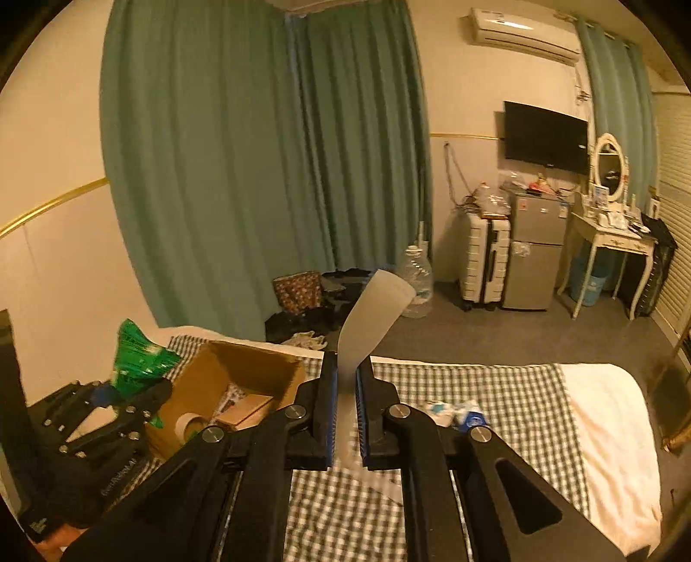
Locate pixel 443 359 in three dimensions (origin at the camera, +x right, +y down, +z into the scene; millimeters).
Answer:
(527, 372, 1335)

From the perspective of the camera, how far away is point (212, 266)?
1060 mm

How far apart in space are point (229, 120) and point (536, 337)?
2107 mm

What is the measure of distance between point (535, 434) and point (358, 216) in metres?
1.897

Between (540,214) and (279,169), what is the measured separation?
1634 mm

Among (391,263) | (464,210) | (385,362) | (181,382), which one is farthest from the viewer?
(391,263)

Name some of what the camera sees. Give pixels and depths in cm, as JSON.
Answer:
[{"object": "grey strip", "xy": [372, 316], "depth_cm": 10.1}]

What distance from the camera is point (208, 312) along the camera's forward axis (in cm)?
107.6

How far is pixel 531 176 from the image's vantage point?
1.397 metres

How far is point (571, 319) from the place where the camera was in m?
1.365

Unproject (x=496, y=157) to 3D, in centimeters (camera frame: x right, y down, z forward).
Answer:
(103.0, -90.7, 145.2)

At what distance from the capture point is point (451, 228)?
71.64 inches

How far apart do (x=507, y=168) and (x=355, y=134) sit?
111.8 centimetres

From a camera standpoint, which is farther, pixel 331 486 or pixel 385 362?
pixel 385 362

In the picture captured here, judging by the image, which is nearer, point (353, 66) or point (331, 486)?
point (331, 486)

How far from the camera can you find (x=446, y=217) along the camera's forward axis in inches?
70.58

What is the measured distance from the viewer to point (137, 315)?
664 mm

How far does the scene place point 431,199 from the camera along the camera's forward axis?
176.3 centimetres
